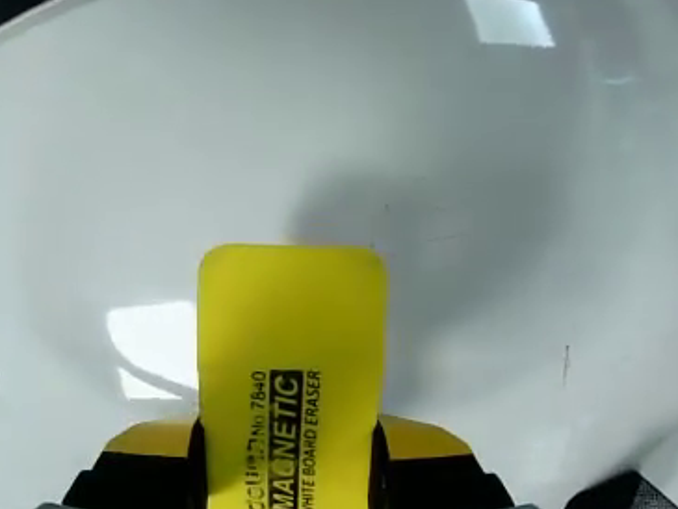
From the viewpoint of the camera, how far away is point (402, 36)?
0.526 feet

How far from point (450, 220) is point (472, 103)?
0.184 ft

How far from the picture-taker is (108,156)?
0.155 m

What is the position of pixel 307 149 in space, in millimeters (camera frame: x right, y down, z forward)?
(-13, -44, 162)

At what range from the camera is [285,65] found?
158 mm

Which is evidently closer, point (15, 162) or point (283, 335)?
point (283, 335)

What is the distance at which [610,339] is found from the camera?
7.09 inches

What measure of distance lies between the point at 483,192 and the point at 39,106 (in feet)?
0.741

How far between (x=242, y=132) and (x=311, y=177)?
3.6 centimetres

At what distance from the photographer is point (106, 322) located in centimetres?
16.1

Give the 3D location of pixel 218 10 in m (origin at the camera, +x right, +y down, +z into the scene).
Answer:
(-0.054, -0.117, 0.153)

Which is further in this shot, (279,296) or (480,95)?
(480,95)

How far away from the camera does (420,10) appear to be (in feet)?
0.525

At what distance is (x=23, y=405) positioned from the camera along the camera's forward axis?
0.525ft

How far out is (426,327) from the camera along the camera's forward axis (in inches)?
6.74

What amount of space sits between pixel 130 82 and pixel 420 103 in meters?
0.135

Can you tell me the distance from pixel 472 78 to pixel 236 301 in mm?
149

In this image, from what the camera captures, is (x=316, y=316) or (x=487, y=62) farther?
(x=487, y=62)

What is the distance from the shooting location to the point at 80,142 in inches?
6.04

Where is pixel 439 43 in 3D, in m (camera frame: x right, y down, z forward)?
(0.050, -0.098, 0.162)

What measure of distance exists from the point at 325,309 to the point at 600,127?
0.186m
